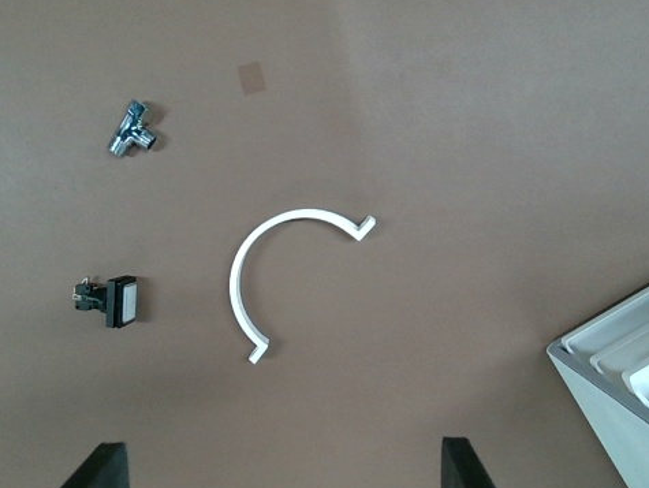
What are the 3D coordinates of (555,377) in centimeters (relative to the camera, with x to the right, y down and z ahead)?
(25.6, 14.9, 58.5)

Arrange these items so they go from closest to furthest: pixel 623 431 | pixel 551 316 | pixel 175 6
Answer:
1. pixel 623 431
2. pixel 175 6
3. pixel 551 316

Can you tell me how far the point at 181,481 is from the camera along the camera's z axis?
58.9cm

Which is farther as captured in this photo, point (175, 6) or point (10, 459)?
point (10, 459)

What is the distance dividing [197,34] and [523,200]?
0.38 meters

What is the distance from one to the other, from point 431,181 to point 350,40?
0.543 feet

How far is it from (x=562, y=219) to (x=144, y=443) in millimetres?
518

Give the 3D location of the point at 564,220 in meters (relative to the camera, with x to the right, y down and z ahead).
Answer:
(0.256, -0.025, 0.564)

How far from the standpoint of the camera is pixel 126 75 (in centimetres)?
53.6

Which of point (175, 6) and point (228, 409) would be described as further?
point (228, 409)

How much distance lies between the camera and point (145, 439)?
0.58 metres

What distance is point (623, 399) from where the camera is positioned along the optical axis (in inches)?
17.19

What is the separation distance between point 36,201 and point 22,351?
0.541 feet

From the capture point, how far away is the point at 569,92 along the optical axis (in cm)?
54.9

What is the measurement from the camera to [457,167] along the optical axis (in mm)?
555

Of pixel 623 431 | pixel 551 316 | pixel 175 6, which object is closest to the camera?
pixel 623 431

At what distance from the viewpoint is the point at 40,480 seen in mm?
585

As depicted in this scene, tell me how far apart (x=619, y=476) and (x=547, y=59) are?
0.47m

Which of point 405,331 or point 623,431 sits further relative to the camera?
point 405,331

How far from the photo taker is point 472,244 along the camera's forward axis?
565 millimetres

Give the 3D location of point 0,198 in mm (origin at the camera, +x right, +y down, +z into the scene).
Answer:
(-339, -47, 548)

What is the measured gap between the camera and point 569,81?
0.55 meters

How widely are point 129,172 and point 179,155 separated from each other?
0.06 m
